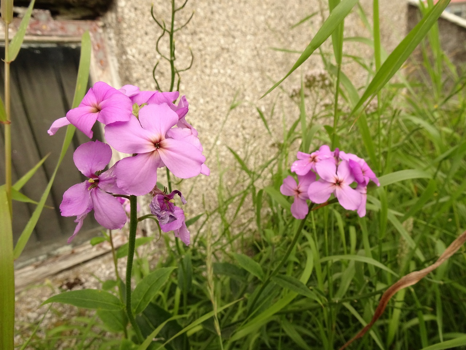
Input: The purple flower cluster at (146,148) and the green leaf at (65,146): which one is nearer to the camera?
1) the purple flower cluster
2) the green leaf
Output: 1
Input: what depth is the spot at pixel (114,207) at
1) 0.019 meters
2) 0.182 meters
3) 0.040 meters
4) 0.086 meters
Output: 4
Input: How far off is the pink flower at (151,150) from whoever took this picture?
1) 0.395 meters
2) 0.183 meters
3) 0.085 meters
Output: 3
Input: whats closer to the camera the spot at pixel (150,157) or the spot at pixel (356,176)
1) the spot at pixel (356,176)
2) the spot at pixel (150,157)
Output: 2
Input: The spot at pixel (3,232) — depth?
1) 0.095 meters
2) 0.200 meters
Output: 1
Input: Can you estimate how far the purple flower cluster at (146,148) is from the green leaf at (65,146)?
1) 0.019 meters
2) 0.094 meters
3) 0.055 meters
4) 0.033 meters
Output: 3
Input: What's the length of the vector from the spot at pixel (150,157) to the pink flower at (151,150)?
Output: 0.002 meters
